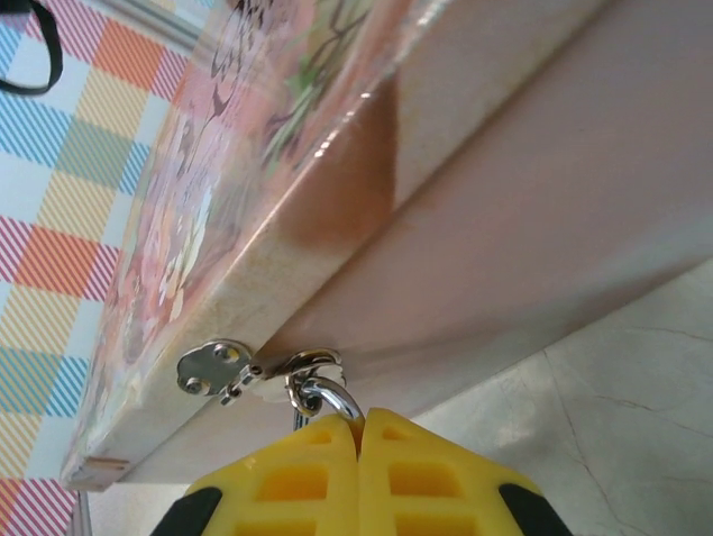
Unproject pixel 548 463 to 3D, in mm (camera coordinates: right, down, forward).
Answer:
(46, 47, 106)

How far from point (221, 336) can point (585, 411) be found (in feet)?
0.28

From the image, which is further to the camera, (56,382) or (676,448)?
(56,382)

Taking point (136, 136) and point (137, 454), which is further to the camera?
point (136, 136)

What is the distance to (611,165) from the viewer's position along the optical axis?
2.51 inches

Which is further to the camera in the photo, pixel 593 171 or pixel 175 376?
pixel 175 376

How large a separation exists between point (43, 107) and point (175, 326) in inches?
29.21

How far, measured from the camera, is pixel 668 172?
67 mm

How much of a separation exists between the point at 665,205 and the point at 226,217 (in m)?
0.07

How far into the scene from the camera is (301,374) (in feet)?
0.30

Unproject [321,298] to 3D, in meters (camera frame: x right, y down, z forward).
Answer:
(-0.006, 0.005, 0.076)

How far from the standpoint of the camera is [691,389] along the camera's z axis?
0.09 meters

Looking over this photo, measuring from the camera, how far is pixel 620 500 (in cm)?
9.2

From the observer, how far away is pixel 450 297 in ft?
0.28

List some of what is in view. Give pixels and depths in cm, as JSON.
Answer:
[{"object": "padlock", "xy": [320, 396], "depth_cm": 8.8}, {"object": "tin", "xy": [502, 224], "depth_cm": 7.0}]

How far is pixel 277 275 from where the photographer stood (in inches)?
2.73

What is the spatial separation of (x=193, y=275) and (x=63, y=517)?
2.536 feet

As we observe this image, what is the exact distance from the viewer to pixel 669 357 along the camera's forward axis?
0.303ft
